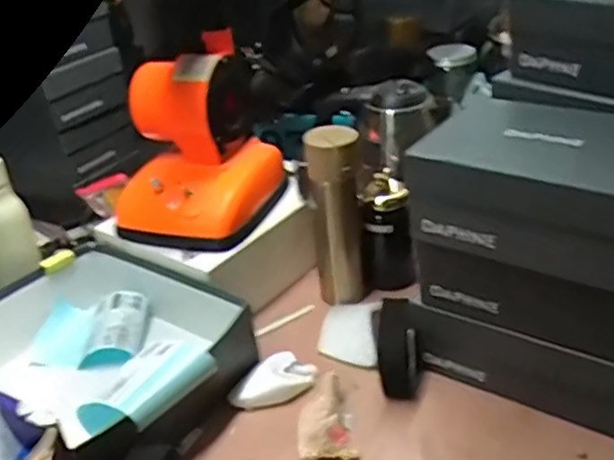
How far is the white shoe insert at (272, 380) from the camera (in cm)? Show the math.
Edges: (238, 408), (312, 364)
Real size ≈ 9.8 cm
Size in pixels = √((312 − 238)² + (408 − 364)²) = 86 px
Focal length ≈ 660 px
Distance = focal length × real size / size in pixels = 660 × 9.8 / 86 = 75.2 cm
